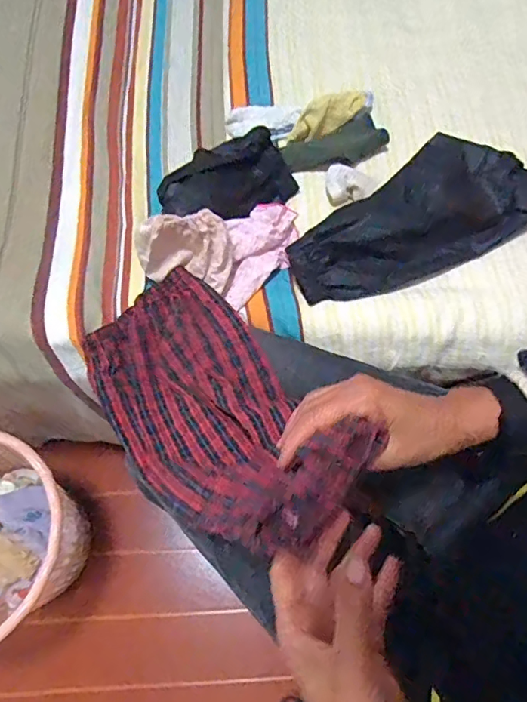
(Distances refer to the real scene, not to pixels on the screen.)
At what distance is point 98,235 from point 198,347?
240mm

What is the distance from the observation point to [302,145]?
0.64 metres

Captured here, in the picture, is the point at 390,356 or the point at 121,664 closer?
the point at 390,356

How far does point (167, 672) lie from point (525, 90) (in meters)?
1.02

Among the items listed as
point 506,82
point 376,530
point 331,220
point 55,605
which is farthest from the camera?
point 55,605

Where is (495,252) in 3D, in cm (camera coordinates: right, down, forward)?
(27.5, -11.7, 58.9)

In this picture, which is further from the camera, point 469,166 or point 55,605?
point 55,605

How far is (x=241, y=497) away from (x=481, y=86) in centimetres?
65.3

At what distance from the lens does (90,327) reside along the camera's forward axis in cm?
55.5

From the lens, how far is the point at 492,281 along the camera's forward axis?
22.98 inches

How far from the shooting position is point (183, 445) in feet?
1.47

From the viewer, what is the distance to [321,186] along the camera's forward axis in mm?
636

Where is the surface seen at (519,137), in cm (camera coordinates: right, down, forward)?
(34.9, -29.2, 68.0)

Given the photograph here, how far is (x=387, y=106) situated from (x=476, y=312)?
0.999 ft

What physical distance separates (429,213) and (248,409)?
1.058 feet

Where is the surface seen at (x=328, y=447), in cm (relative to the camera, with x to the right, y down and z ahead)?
(4.2, 6.2, 32.1)

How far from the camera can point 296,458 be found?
0.33 meters

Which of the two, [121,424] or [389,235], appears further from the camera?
[389,235]

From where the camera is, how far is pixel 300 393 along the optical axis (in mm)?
470

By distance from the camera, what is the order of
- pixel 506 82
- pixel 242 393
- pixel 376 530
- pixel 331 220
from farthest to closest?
pixel 506 82 → pixel 331 220 → pixel 242 393 → pixel 376 530

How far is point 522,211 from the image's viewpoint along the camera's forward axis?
588 mm

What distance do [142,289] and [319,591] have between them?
378mm

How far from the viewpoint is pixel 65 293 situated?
579 mm
